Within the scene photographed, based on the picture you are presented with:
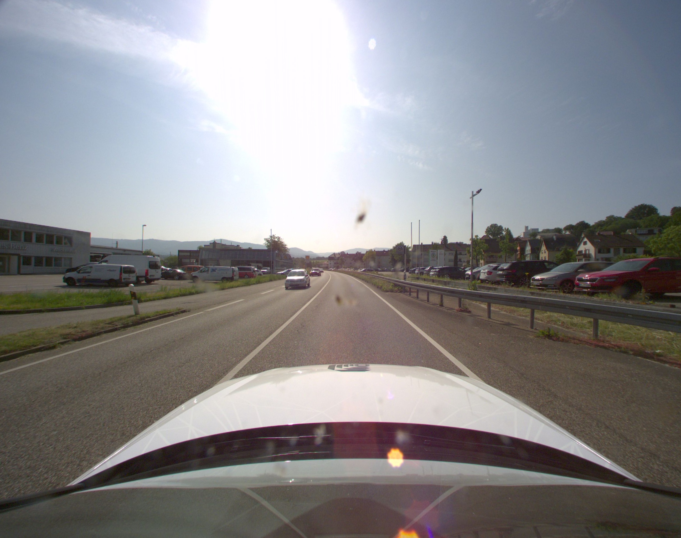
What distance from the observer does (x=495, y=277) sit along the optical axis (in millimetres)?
17908

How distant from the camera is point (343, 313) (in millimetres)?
8678

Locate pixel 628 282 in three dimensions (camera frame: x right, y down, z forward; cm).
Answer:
(1017, 52, 913)

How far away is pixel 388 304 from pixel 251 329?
586 cm

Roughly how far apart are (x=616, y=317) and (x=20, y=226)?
5387cm

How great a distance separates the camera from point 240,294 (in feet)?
55.6

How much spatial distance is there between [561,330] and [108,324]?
38.3ft

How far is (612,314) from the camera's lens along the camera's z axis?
496cm

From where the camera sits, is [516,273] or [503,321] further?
[516,273]

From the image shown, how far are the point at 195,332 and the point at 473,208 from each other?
17.4 meters

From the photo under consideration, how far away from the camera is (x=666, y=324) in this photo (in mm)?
4285

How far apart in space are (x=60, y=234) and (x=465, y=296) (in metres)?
53.7

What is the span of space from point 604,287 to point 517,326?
229 inches

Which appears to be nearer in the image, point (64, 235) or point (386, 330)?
point (386, 330)

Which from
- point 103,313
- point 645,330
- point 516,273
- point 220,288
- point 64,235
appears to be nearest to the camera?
point 645,330

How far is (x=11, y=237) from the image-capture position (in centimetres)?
3130

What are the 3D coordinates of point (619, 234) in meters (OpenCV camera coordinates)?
(76.40, -8.91, 70.92)

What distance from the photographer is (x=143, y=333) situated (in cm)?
643

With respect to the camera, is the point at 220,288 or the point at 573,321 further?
the point at 220,288

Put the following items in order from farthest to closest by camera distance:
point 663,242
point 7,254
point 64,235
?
point 663,242 → point 64,235 → point 7,254

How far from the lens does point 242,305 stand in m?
11.4

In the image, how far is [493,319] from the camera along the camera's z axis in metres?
7.66

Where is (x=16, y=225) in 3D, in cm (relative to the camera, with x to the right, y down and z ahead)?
(-4085, -513, 3162)
